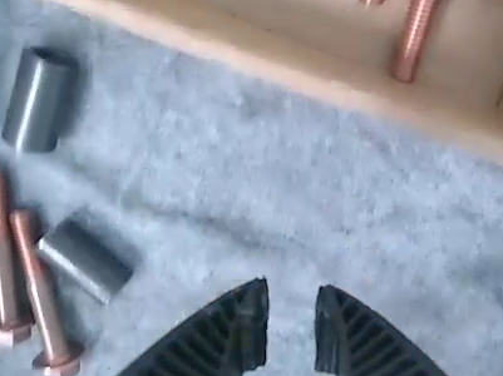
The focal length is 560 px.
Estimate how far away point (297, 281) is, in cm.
22.9
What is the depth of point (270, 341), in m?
0.239
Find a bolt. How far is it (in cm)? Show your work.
Position in the image: (8, 322)
Edges: (5, 178), (7, 346)
Apparent size = sqrt((7 - 5)^2 + (346 - 178)^2) = 168 px
True size ≈ 6.7 cm
Depth = focal length * true size / apparent size = 560 * 6.7 / 168 = 22.3 cm
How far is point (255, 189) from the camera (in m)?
0.215
